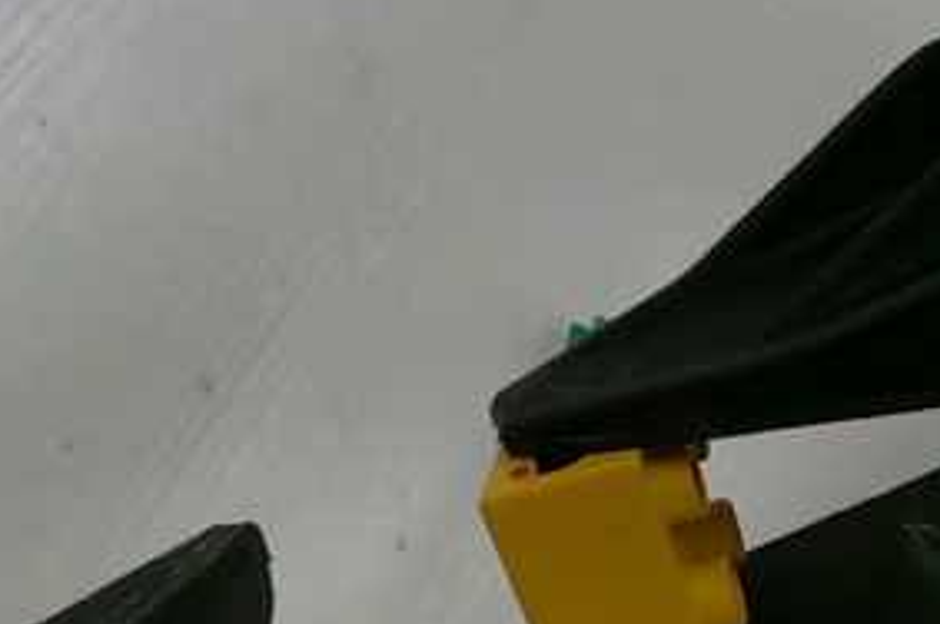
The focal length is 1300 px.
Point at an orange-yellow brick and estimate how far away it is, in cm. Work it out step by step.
Location: (616, 542)
Endpoints: (517, 591), (740, 542)
Span in pixels = sqrt((740 - 517)^2 + (591 - 542)^2) = 228 px
Physical span ≈ 2.8 cm
Distance from the camera = focal length * physical span / span in pixels = 1300 * 2.8 / 228 = 16.0 cm
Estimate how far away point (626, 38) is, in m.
0.386
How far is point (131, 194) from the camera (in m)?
0.310
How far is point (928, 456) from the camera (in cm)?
43.2
